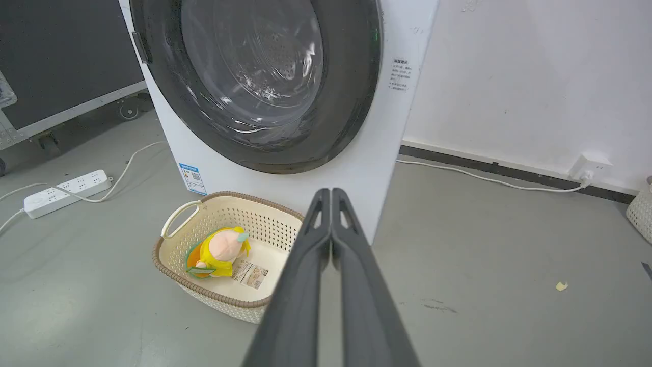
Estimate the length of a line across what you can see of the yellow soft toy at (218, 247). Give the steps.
Physical size ≈ 9.9 cm
Edges: (218, 231), (219, 276)
Size in the image = √((219 - 218)² + (276 - 231)²) = 45 px
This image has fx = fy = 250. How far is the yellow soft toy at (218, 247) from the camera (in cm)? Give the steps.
Depth = focal length · physical size / size in the image = 250 · 9.9 / 45 = 55.0 cm
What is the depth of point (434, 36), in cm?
79.9
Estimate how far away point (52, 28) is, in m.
0.823
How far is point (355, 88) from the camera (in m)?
0.392
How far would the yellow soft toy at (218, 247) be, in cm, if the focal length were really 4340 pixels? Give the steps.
Depth = focal length · physical size / size in the image = 4340 · 9.9 / 45 = 954.8 cm
